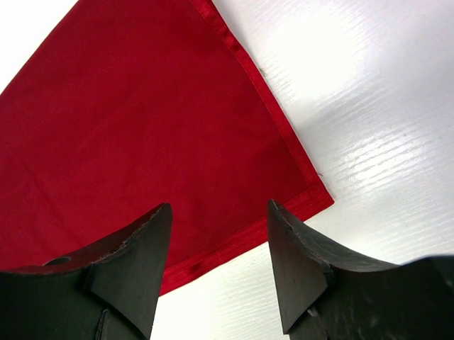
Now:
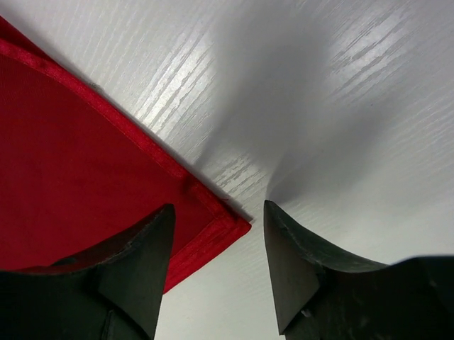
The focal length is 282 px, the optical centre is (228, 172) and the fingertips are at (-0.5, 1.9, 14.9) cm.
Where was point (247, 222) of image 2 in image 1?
[331, 198]
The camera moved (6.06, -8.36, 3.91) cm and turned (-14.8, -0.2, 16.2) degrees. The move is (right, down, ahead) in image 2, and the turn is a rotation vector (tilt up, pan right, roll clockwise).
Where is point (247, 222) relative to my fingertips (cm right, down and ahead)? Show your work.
Same point in image 1: (331, 198)
Lens distortion: small
With the camera's turn undone = (331, 198) rotated by (14.8, 0.2, -16.2) degrees = (327, 95)
Disparity in y = 95 - 222 = -127 px
Pixels from centre = 95 - 172 = -77 px
Depth = (focal length * move down - pixels from centre * move ahead) / disparity = (282 * (-8.36) - (-77) * 3.91) / (-127) = (-2357.52 - (-301.07)) / (-127) = -2056.45 / (-127) = 16.2 cm
Right of the camera = (x - centre x) * depth / focal length = (247 - 228) * 16.2 / 282 = 1.1 cm
Down from the camera = (y - centre y) * depth / focal length = (222 - 172) * 16.2 / 282 = 2.9 cm
Offset = (right, down, depth) - fingertips = (1.1, 2.9, 16.2) - (-0.5, 1.9, 14.9) = (1.6, 1.0, 1.3) cm
Between the fingers? maybe
